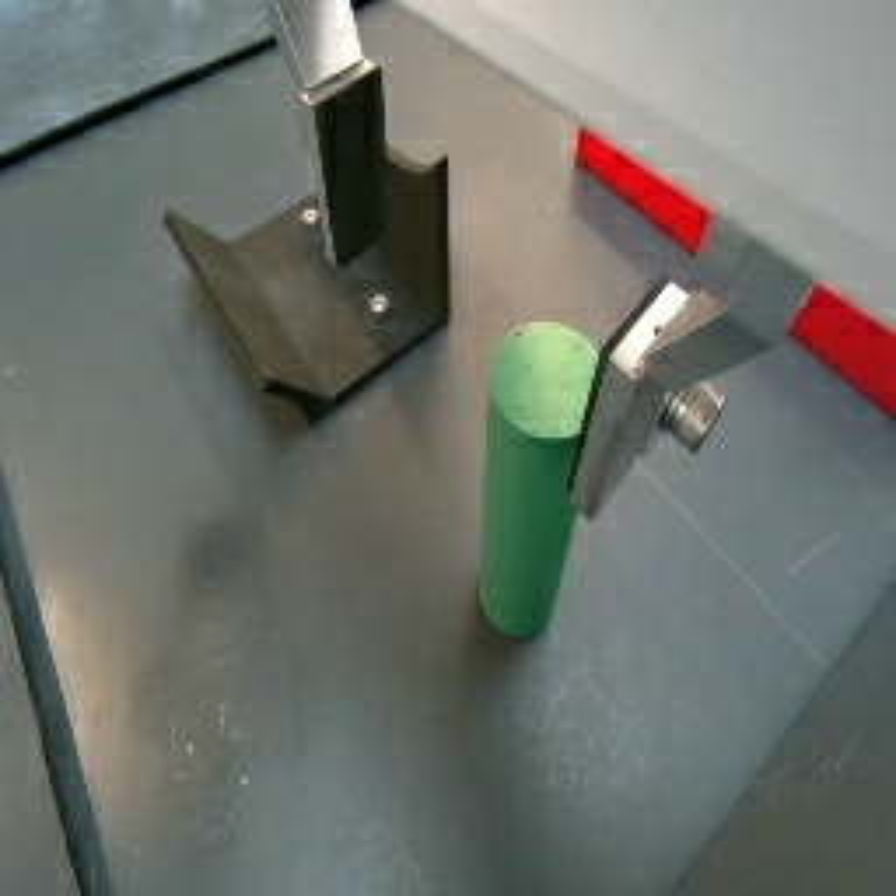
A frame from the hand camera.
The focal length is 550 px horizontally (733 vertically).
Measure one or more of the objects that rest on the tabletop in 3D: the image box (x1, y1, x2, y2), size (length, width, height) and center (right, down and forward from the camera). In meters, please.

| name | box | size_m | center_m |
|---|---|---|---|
| green cylinder | [480, 322, 598, 637] | [0.033, 0.028, 0.101] | [0.027, 0.016, 0.190] |

